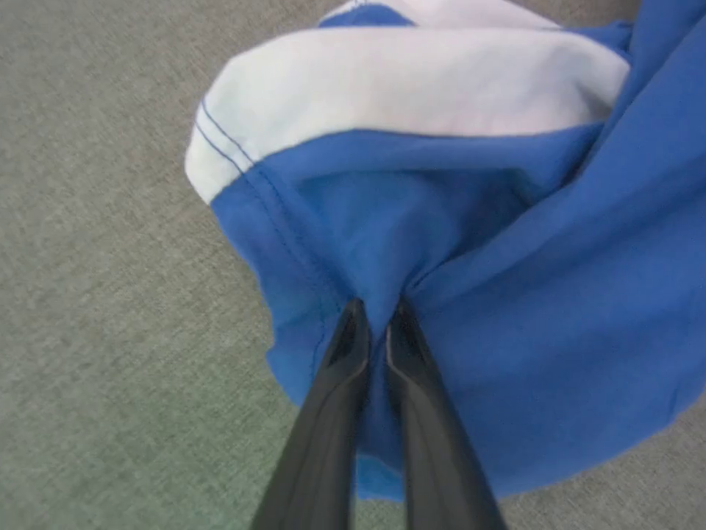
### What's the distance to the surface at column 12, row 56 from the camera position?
It's 5.3 inches away.

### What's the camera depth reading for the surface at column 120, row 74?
Close to 5.2 inches.

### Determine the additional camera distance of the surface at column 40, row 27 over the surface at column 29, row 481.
Roughly 1.2 inches.

